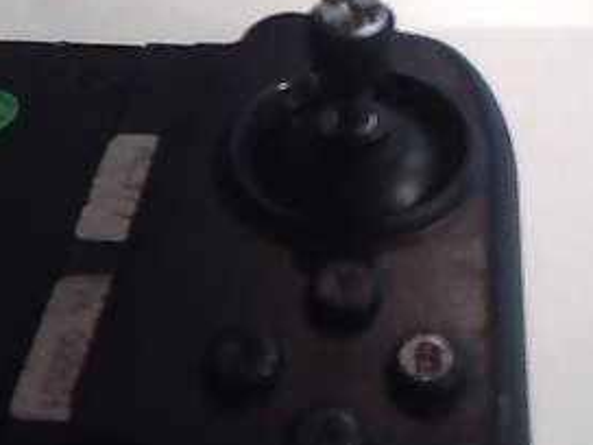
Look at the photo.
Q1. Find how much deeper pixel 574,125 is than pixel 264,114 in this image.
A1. 2.0 in

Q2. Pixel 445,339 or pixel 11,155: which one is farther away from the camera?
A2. pixel 11,155

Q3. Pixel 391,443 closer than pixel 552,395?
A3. yes

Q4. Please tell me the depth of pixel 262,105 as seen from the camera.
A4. 4.9 in

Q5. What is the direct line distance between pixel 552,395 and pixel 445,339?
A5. 2.0 in

